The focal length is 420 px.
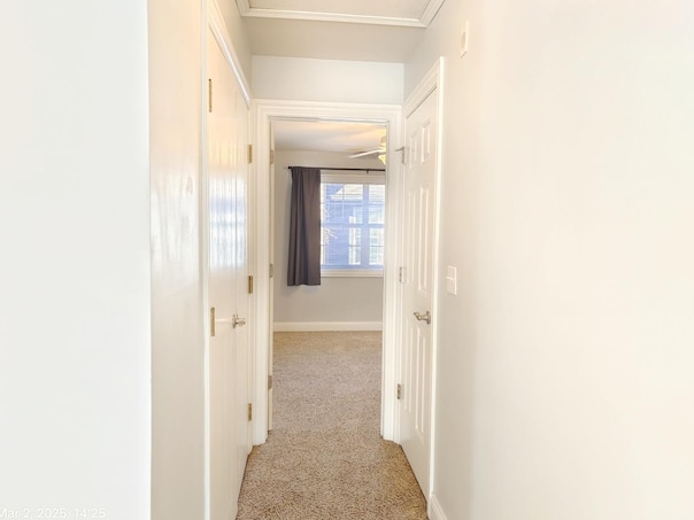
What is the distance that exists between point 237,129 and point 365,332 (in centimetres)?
395

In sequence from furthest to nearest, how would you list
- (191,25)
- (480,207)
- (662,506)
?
(480,207), (191,25), (662,506)

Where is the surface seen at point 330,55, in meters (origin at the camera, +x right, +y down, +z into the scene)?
(-0.10, -1.23, 2.52)

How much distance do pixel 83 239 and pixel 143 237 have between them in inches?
4.2

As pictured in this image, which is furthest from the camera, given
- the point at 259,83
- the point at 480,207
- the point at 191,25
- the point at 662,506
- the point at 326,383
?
the point at 326,383

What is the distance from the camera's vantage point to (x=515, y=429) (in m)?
1.22

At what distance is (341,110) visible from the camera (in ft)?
8.48

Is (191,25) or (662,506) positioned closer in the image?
(662,506)

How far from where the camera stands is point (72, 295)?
0.80 m

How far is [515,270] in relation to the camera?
4.07ft

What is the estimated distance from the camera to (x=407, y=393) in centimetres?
251

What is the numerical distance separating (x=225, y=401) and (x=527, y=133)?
1.50 meters

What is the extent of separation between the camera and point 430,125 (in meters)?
2.07

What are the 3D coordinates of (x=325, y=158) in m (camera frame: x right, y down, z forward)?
(-0.27, -1.31, 5.40)

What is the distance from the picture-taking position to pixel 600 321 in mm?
887

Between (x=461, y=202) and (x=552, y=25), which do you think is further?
(x=461, y=202)

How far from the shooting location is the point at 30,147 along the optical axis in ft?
2.57

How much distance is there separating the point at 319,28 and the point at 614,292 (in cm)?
198

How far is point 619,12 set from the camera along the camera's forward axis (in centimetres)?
83

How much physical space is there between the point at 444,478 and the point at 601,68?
65.4 inches

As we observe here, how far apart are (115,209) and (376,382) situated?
128 inches

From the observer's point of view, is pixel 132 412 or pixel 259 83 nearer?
pixel 132 412

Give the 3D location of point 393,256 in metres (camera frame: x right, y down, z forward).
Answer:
(0.30, -0.02, 2.68)
